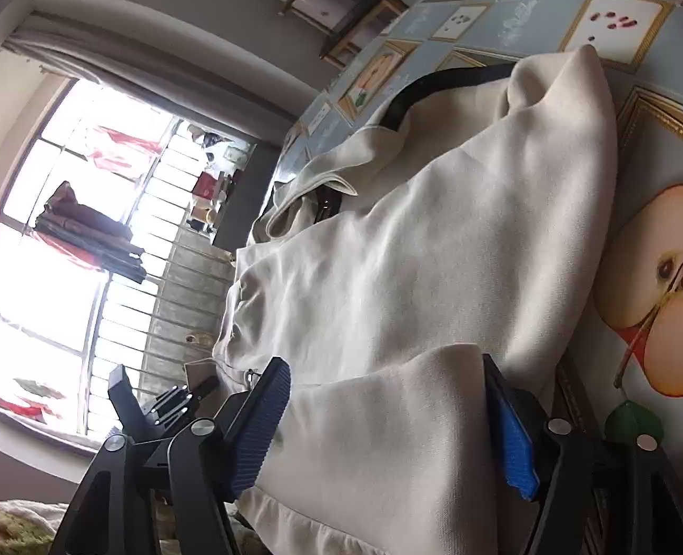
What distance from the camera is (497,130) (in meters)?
0.13

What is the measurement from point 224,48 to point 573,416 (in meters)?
1.87

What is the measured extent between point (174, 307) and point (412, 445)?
8.677ft

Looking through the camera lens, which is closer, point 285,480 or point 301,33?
point 285,480

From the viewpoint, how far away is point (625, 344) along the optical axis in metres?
0.07

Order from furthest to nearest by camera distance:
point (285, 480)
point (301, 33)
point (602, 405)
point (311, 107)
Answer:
point (301, 33), point (311, 107), point (285, 480), point (602, 405)

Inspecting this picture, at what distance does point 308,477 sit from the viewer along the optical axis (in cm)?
16.4

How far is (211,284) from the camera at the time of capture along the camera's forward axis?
8.278 feet

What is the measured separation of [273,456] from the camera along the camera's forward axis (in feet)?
0.70

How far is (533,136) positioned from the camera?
0.362 ft

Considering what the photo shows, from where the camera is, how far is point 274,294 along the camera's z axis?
33.1 centimetres

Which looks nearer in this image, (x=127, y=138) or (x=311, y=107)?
(x=311, y=107)

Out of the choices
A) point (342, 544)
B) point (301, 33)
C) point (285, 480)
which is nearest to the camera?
point (342, 544)

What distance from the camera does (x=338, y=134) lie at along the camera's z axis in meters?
0.37

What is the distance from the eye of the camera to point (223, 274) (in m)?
2.58

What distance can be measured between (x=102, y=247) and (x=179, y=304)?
921mm

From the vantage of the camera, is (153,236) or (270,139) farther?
(153,236)

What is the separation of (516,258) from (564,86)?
80mm

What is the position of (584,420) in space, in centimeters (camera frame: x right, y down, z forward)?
(7.9, 4.8, 7.7)

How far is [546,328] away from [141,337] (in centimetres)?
270.0

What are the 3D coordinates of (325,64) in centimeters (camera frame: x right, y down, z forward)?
(-12.3, -117.9, 152.7)

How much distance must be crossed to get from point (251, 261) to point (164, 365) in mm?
2359

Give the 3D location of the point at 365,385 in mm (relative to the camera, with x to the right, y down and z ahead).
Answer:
(9, 44, 128)
